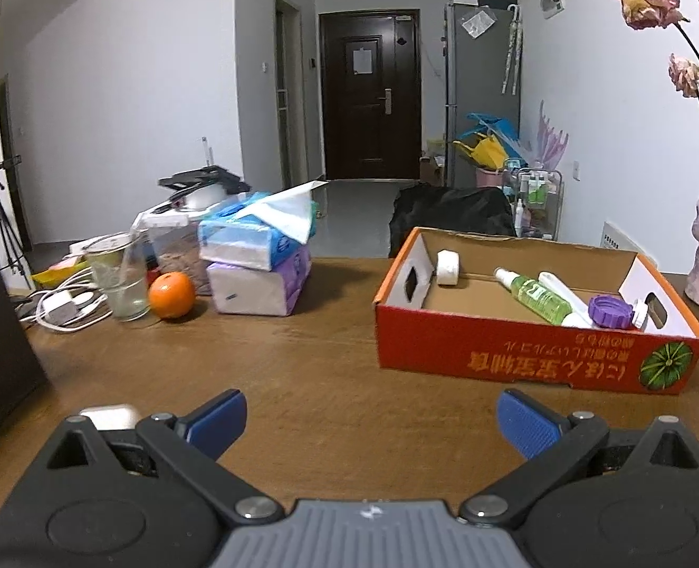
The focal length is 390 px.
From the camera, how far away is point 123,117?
2.536 m

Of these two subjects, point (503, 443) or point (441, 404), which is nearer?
point (503, 443)

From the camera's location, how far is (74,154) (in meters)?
2.719

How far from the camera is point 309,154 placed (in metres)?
4.116

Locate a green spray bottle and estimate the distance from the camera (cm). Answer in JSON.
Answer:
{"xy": [536, 295], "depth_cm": 43.5}

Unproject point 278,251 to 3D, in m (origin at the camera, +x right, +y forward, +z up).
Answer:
(-0.082, 0.448, 0.037)

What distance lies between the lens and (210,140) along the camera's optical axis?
2.562 metres

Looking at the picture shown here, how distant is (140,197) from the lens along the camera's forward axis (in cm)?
280.7

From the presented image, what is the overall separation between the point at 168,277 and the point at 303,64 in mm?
3981

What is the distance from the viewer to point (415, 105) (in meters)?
4.241

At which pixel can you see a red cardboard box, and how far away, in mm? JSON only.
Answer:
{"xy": [513, 360], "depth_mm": 327}

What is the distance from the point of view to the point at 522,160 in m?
2.079

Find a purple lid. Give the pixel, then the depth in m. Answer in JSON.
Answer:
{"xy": [609, 311], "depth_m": 0.344}

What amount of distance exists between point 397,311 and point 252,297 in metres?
0.205

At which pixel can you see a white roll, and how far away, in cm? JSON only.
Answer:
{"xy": [449, 269], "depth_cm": 50.1}

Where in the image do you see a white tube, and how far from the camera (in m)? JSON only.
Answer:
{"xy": [565, 289], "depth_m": 0.451}

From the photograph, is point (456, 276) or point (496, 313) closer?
point (496, 313)

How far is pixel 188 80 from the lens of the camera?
238.3cm

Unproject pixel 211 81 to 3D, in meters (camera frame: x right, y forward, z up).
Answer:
(-0.977, 2.378, 1.405)

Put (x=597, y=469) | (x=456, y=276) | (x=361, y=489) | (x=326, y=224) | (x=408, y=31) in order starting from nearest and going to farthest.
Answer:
(x=597, y=469)
(x=361, y=489)
(x=456, y=276)
(x=326, y=224)
(x=408, y=31)

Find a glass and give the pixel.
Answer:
(118,276)

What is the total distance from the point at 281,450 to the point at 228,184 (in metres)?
0.364

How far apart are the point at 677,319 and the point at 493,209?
123.9cm
